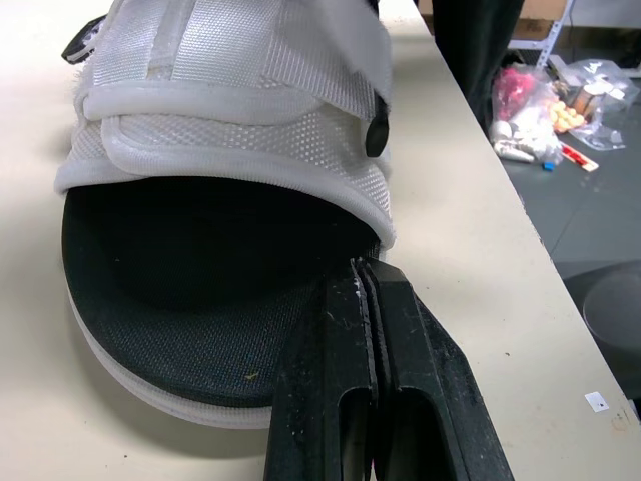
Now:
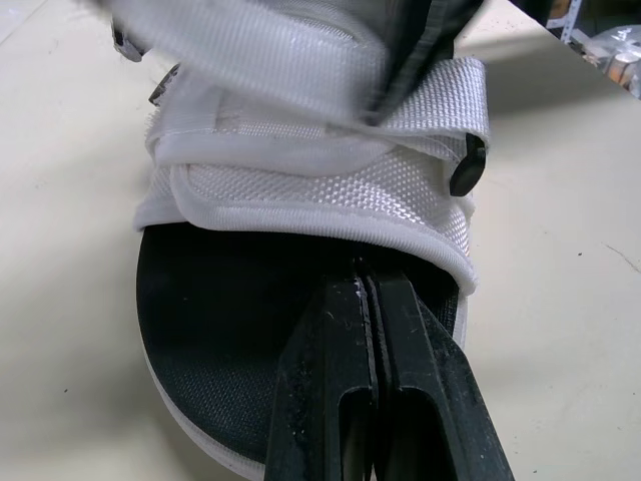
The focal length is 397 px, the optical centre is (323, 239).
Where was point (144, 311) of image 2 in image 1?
on the gripper
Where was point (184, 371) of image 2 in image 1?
on the gripper
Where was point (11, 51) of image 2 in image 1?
out of view
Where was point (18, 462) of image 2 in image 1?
out of view
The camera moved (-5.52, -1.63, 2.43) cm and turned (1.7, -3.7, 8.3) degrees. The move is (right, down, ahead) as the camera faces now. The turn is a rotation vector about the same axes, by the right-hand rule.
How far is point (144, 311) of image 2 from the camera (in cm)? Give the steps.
In image 1: it moves with the camera, so can't triangulate
Estimated depth ≈ 10.9 cm
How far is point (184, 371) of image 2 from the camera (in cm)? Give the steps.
In image 1: it moves with the camera, so can't triangulate
Estimated depth ≈ 9.4 cm
